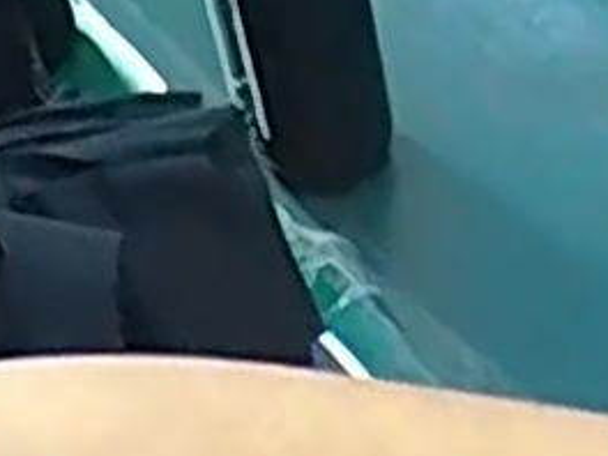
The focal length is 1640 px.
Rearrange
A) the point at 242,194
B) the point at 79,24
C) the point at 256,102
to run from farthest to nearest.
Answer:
1. the point at 79,24
2. the point at 256,102
3. the point at 242,194

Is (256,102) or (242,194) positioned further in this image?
(256,102)

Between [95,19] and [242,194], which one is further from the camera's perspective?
[95,19]

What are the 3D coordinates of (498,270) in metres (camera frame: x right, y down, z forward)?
(0.082, 0.018, 0.687)

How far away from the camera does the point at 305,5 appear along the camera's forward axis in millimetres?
644

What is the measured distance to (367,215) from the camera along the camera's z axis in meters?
0.70

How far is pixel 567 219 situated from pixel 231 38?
16.3 centimetres

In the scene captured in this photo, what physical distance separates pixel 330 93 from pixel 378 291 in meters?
0.09

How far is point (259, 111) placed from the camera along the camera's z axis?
0.66 meters

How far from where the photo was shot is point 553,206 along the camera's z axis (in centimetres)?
69.6

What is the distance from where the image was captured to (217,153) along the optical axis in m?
0.46

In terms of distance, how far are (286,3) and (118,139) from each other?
0.18 meters

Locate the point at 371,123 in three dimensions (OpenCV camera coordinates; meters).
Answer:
(0.028, -0.044, 0.684)

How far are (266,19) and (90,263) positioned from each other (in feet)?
0.75

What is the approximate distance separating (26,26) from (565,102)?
0.767 feet

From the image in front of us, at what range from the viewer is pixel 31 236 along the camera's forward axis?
0.42 metres

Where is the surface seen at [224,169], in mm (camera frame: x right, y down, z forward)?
(-22, -16, 462)

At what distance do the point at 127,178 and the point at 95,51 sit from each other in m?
0.33

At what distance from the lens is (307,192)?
689mm

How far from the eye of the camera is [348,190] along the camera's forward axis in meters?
0.69

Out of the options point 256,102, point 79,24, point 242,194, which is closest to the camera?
point 242,194

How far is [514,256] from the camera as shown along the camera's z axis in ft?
2.26
